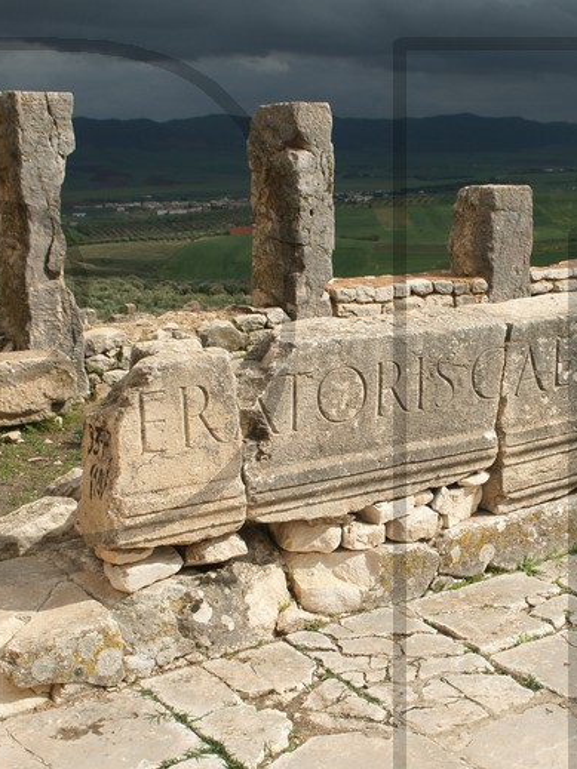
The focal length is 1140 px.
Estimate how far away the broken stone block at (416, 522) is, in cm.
449.5
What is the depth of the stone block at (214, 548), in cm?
371.1
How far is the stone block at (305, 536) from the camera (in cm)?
392.2
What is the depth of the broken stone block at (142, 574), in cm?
356.1
